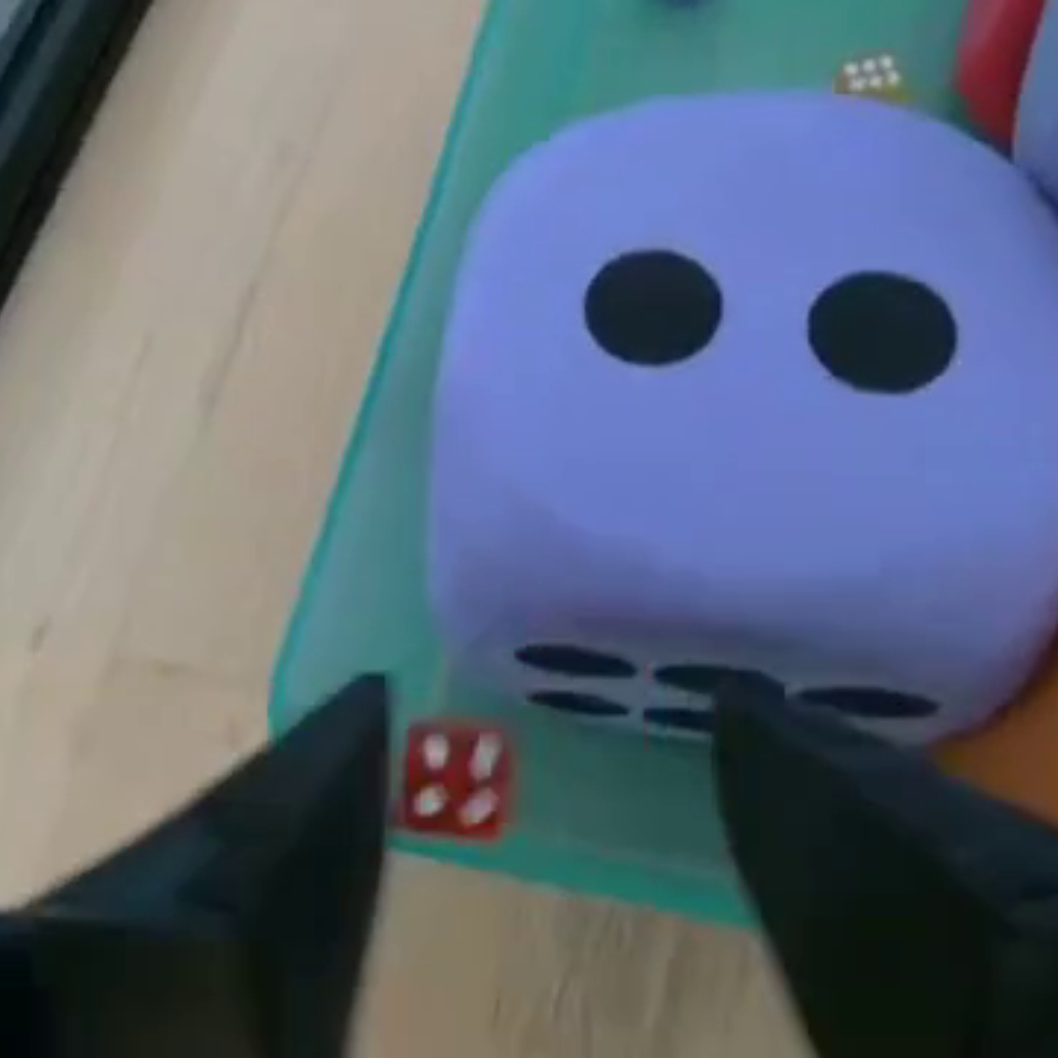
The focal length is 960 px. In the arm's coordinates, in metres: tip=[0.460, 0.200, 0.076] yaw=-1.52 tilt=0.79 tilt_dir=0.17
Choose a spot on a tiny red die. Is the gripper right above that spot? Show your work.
Tiny red die: at (456, 777)
Spot straight below the gripper: (569, 800)
Offset right in the image: about -0.013 m
Offset up in the image: about -0.005 m (measured parallel to the ground, though from here the point appears above the landing spot)
Image right, in the arm's axes = (cos(yaw), sin(yaw)) = (cos(-1.52), sin(-1.52)) = (0.051, -0.999)
Image up, in the arm's axes = (-sin(yaw), cos(yaw)) = (0.999, 0.051)
Move = offset right * image right + offset up * image up = -0.013 * (0.051, -0.999) + (-0.005) * (0.999, 0.051) = (-0.006, 0.013) m
New position = tip + move = (0.460, 0.200) + (-0.006, 0.013) = (0.454, 0.213) m
Distance to move = sqrt((-0.006)^2 + 0.013^2) = 0.014 m
Lined up (within 0.02 m)? 0.014 < 0.02, so yes
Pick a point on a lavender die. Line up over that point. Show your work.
Lavender die: at (765, 415)
Spot straight below the gripper: (569, 800)
Offset right in the image: about 0.023 m
Offset up in the image: about 0.024 m
Image right, in the arm's axes = (cos(yaw), sin(yaw)) = (cos(-1.52), sin(-1.52)) = (0.051, -0.999)
Image up, in the arm's axes = (-sin(yaw), cos(yaw)) = (0.999, 0.051)
Move = offset right * image right + offset up * image up = 0.023 * (0.051, -0.999) + 0.024 * (0.999, 0.051) = (0.025, -0.022) m
New position = tip + move = (0.460, 0.200) + (0.025, -0.022) = (0.485, 0.178) m
Distance to move = sqrt(0.025^2 + (-0.022)^2) = 0.033 m
Lined up already (within 0.02 m)? 0.033 >= 0.02, so no
